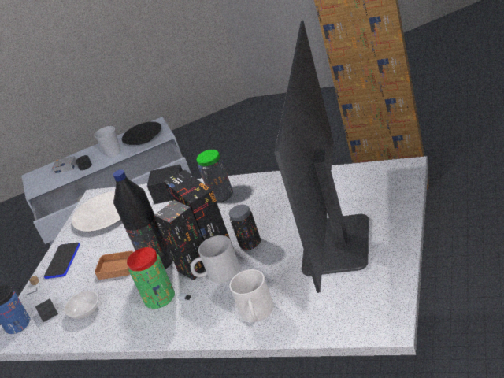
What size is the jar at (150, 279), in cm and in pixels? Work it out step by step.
Physical span ≈ 16.1 cm
Edge pixels: (137, 249), (163, 306)
Span in the image = √((163 − 137)² + (306 − 249)²) = 63 px
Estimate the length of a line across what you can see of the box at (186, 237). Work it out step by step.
Physical span ≈ 9.8 cm
Edge pixels: (167, 247), (200, 232)
Span in the image = √((200 − 167)² + (247 − 232)²) = 36 px
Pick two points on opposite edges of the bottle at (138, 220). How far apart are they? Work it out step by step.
Physical span ≈ 8.5 cm
Edge pixels: (124, 227), (153, 214)
Span in the image = √((153 − 124)² + (227 − 214)²) = 32 px
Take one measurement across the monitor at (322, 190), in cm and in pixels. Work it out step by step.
Physical span ≈ 53.3 cm
Edge pixels: (292, 61), (341, 271)
Span in the image = √((341 − 292)² + (271 − 61)²) = 216 px
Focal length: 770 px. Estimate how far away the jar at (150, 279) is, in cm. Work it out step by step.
Depth = focal length × physical span ÷ span in the image = 770 × 16.1 ÷ 63 = 196.8 cm
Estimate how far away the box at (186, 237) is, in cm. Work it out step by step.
Depth = focal length × physical span ÷ span in the image = 770 × 9.8 ÷ 36 = 209.6 cm
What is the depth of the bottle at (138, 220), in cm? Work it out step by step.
Depth = focal length × physical span ÷ span in the image = 770 × 8.5 ÷ 32 = 204.5 cm
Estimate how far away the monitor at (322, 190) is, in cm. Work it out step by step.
Depth = focal length × physical span ÷ span in the image = 770 × 53.3 ÷ 216 = 190.0 cm
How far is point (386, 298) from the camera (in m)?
1.797
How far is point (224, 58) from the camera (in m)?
4.442
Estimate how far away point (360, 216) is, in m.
2.057
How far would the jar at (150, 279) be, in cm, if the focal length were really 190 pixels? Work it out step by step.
Depth = focal length × physical span ÷ span in the image = 190 × 16.1 ÷ 63 = 48.6 cm
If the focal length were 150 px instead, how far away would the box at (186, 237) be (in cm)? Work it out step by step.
Depth = focal length × physical span ÷ span in the image = 150 × 9.8 ÷ 36 = 40.8 cm
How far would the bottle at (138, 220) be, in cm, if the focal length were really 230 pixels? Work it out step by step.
Depth = focal length × physical span ÷ span in the image = 230 × 8.5 ÷ 32 = 61.1 cm
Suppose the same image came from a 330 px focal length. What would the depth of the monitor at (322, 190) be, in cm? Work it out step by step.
Depth = focal length × physical span ÷ span in the image = 330 × 53.3 ÷ 216 = 81.4 cm
